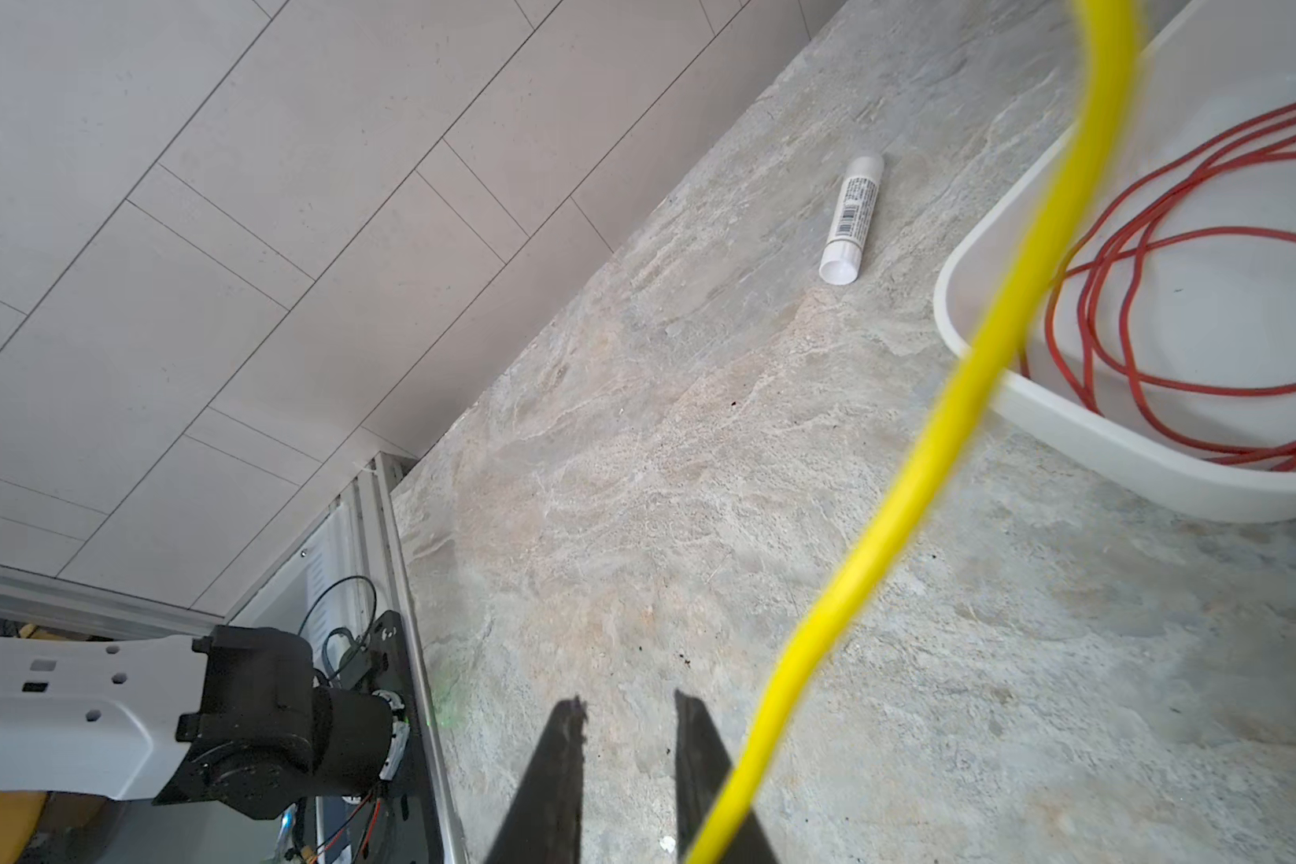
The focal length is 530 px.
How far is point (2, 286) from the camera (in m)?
0.414
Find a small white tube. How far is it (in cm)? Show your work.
Pixel: (864, 173)
Endpoints: (835, 285), (867, 155)
Apparent size = √((867 − 835)² + (285 − 155)²) = 134 px
Physical size ≈ 9.6 cm
Distance = focal length × physical size ÷ apparent size = 530 × 9.6 ÷ 134 = 38.0 cm
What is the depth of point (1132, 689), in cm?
21.0
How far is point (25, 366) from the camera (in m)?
0.444
